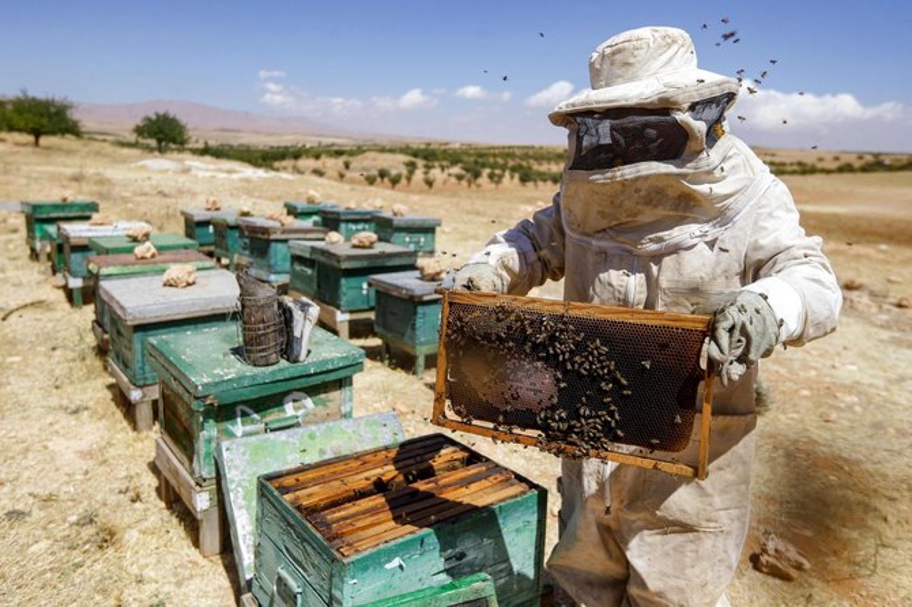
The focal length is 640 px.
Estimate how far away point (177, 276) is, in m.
5.000
